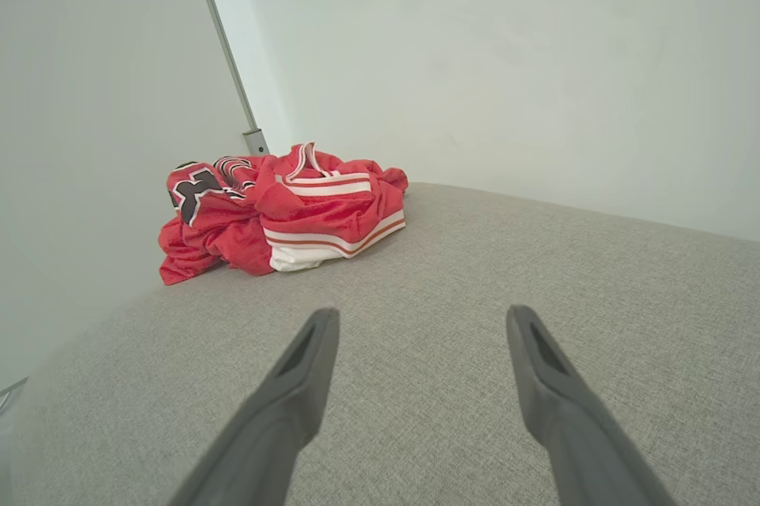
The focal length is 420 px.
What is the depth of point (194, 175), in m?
0.38
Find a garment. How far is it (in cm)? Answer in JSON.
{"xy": [275, 213], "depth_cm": 34.4}
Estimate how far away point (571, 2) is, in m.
0.48
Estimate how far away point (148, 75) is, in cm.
83.4
